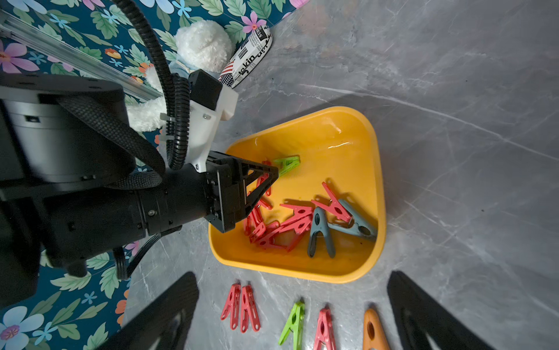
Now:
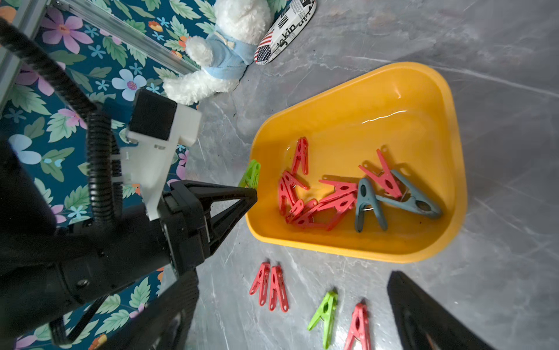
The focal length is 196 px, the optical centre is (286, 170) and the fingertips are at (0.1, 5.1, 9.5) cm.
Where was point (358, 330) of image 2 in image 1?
[323, 334]
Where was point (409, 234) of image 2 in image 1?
[353, 252]
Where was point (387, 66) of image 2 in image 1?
[329, 109]
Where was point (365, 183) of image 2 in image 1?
[319, 212]
